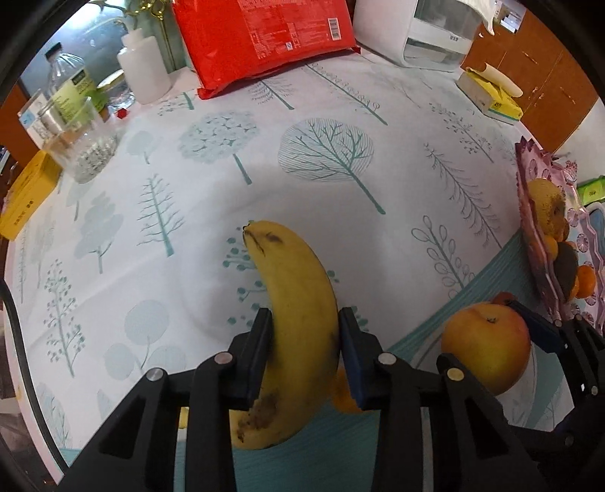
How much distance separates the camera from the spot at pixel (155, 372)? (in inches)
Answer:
2.6 in.
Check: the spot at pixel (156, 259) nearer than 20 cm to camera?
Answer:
Yes.
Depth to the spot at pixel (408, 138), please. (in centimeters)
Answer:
21.5 cm.
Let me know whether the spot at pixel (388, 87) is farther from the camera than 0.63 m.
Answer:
No.
